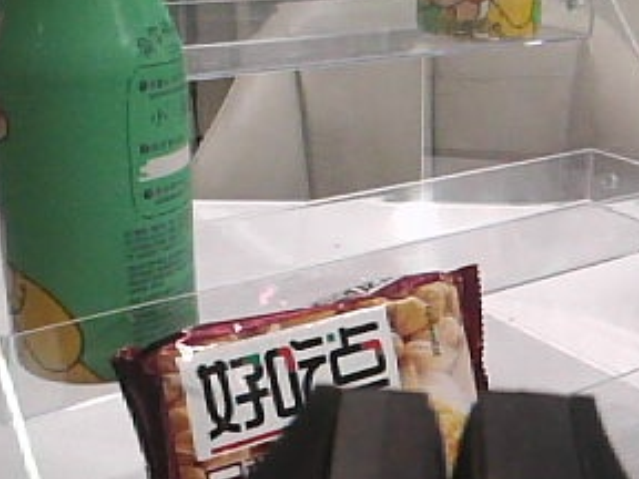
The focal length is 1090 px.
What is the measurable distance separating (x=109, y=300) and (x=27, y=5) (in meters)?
0.10

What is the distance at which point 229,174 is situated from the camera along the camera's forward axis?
97.3 cm

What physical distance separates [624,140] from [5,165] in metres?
0.77

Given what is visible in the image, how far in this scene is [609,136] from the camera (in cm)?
103.6

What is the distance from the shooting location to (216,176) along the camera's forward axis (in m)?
0.97

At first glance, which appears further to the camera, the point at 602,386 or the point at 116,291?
the point at 602,386

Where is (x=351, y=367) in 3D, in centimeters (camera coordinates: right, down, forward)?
(1.1, 4.5, 38.2)

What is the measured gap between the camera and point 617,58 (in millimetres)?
1016

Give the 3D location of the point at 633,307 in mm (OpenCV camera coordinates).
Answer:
(208, 45, 704)

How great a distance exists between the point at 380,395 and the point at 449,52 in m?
0.43

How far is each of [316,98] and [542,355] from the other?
17.76 inches

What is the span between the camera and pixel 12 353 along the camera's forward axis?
0.38 metres

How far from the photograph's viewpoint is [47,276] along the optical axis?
0.38m

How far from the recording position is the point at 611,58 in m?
1.02

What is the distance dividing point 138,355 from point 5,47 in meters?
0.11

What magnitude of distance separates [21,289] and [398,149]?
2.239 feet

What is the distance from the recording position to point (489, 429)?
4.04 inches

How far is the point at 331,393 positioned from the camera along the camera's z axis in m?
0.12

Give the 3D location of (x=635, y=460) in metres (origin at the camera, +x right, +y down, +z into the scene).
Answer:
(0.155, 0.109, 0.523)
